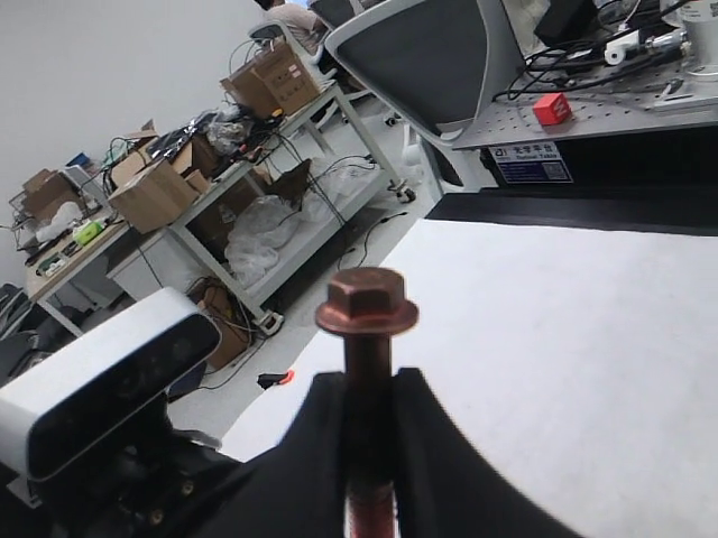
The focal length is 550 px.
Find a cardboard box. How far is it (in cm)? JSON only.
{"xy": [158, 195], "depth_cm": 192.1}
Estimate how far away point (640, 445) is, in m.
0.392
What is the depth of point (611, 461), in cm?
39.4
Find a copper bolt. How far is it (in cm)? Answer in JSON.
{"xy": [367, 308], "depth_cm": 10.1}
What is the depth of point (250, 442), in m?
0.632
